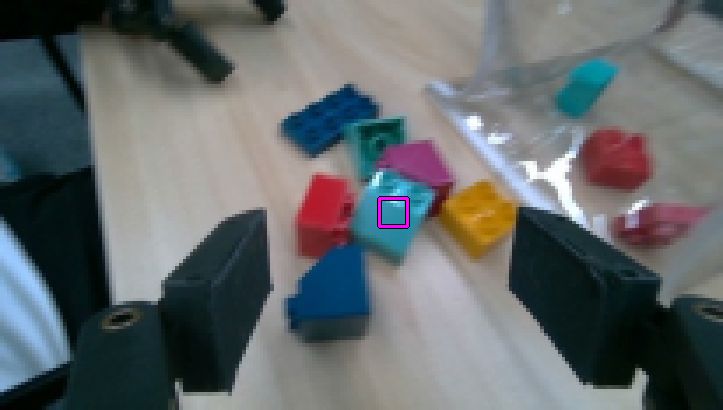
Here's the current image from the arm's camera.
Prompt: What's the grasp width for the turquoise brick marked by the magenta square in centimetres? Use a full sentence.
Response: The turquoise brick marked by the magenta square measures 3.2 centimeters across.

